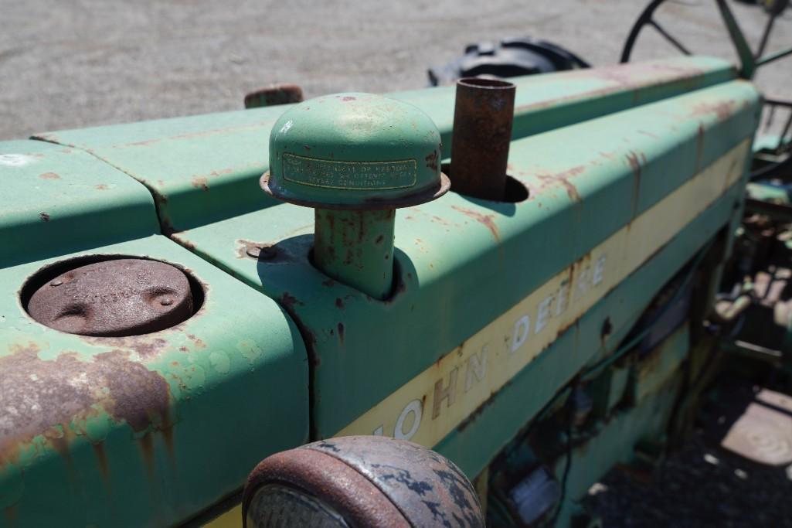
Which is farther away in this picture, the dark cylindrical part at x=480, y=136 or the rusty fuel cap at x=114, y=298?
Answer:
dark cylindrical part
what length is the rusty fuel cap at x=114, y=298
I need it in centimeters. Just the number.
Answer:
10.9
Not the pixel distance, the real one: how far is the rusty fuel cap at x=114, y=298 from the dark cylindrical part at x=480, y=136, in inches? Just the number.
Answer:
15.8
